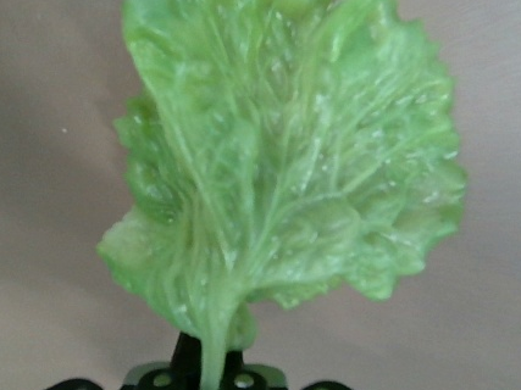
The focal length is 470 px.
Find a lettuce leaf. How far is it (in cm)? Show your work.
Position in the image: (281, 174)
Edges: (130, 186), (459, 220)
Apparent size = sqrt((459 - 130)**2 + (220 - 186)**2) = 331 px
Real size ~ 9.9 cm
Depth = focal length * real size / apparent size = 470 * 9.9 / 331 = 14.1 cm
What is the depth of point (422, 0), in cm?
12.9
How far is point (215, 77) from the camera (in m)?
0.127
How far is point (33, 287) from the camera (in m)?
0.180
